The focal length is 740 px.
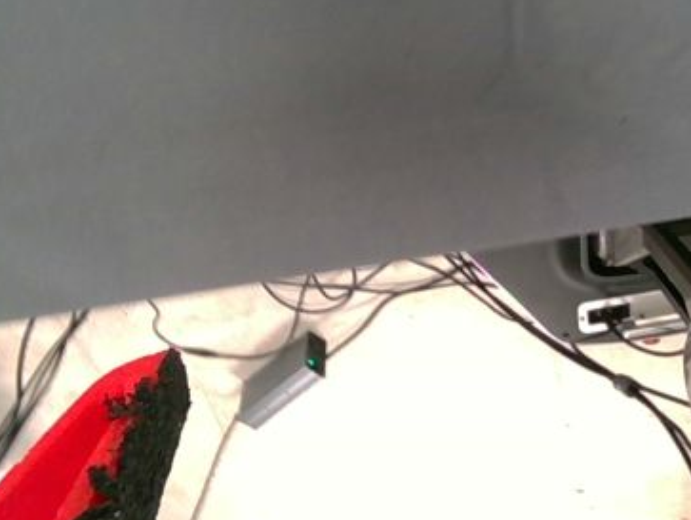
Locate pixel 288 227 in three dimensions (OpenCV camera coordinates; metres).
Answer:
(-0.018, -0.011, 0.241)

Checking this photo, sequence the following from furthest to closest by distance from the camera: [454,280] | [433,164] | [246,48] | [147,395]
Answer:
[454,280] → [433,164] → [246,48] → [147,395]

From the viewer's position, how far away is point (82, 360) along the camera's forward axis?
152.6 centimetres

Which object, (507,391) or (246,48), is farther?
(507,391)

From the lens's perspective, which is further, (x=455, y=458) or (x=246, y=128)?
(x=455, y=458)

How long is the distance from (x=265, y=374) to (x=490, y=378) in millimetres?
456

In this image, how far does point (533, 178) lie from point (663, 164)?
41 mm

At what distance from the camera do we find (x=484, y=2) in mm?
195

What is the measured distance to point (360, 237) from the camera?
242 mm

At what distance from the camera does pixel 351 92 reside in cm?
21.2

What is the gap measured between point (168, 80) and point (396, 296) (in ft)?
3.942

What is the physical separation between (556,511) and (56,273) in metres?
1.767

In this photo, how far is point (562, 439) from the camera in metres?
1.635

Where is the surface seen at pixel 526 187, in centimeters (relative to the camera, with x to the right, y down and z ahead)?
(5.7, -2.3, 23.0)

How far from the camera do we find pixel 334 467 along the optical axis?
5.603 feet

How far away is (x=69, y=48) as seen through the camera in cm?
20.7

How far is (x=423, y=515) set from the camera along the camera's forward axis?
1810mm

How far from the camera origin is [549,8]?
19.5 centimetres

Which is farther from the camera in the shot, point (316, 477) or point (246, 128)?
point (316, 477)

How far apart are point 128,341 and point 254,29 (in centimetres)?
137.0

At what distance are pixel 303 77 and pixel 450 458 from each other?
1.576 m

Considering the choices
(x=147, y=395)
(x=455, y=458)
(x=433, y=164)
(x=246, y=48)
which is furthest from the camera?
(x=455, y=458)

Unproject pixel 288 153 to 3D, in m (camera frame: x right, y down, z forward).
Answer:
(-0.017, -0.032, 0.224)
